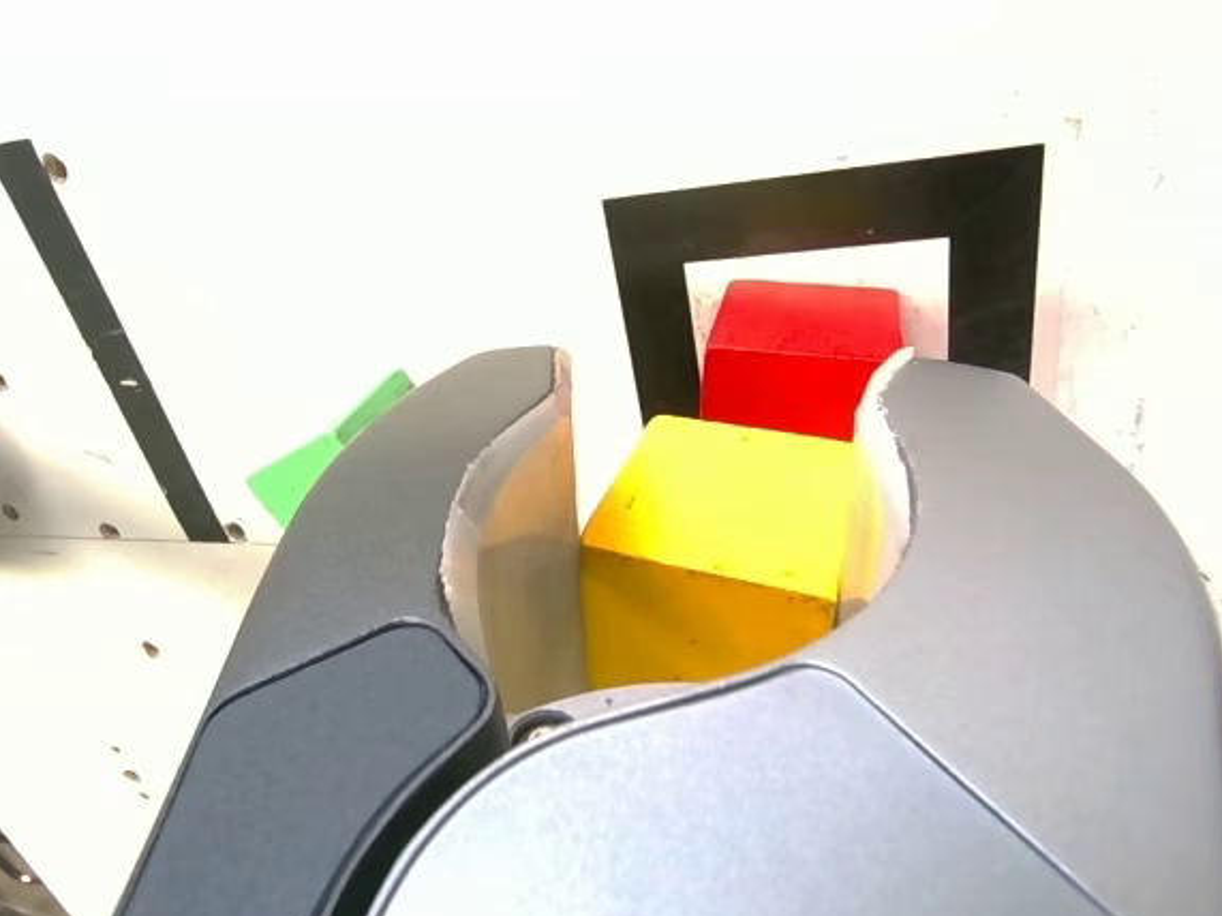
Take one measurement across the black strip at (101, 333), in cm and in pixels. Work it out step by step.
Physical size: about 14.7 cm
Opposite edges: (7, 145), (204, 539)
Size in the image = sqrt((204 - 7)^2 + (539 - 145)^2) = 441 px
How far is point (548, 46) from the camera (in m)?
0.19
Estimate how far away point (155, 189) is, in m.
0.24
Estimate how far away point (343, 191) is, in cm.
22.5
